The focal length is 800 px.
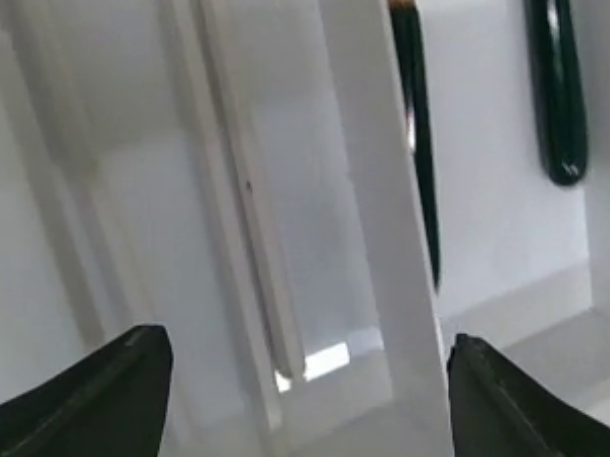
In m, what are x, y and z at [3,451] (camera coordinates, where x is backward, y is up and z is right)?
(-0.087, -0.024, -0.033)

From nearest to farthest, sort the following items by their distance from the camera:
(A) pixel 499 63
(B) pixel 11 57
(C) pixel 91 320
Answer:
(B) pixel 11 57 → (C) pixel 91 320 → (A) pixel 499 63

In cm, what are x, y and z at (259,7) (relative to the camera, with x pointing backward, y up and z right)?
(-19.5, 5.3, -1.1)

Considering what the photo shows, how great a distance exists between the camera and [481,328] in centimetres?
24.8

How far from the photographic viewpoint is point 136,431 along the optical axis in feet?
0.419

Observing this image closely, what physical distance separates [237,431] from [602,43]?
0.152 metres

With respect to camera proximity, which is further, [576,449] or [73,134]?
[73,134]

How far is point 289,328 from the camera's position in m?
0.217

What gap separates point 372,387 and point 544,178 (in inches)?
3.27

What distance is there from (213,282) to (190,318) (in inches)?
0.43

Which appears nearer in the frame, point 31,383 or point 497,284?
point 31,383

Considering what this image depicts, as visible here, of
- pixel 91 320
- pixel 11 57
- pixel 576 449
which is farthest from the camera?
pixel 91 320

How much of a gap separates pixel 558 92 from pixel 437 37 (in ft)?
0.136

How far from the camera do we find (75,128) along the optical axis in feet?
0.598

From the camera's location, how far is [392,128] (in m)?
0.192

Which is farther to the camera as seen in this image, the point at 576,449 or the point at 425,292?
the point at 425,292

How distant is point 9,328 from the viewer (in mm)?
190

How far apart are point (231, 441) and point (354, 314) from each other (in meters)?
0.050

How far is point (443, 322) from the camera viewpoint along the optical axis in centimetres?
24.1

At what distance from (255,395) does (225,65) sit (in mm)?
89

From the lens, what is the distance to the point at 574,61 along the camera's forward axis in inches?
8.98

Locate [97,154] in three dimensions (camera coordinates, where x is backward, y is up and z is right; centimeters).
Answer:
(-18.8, 1.7, -4.8)

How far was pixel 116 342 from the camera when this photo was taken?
0.134 meters
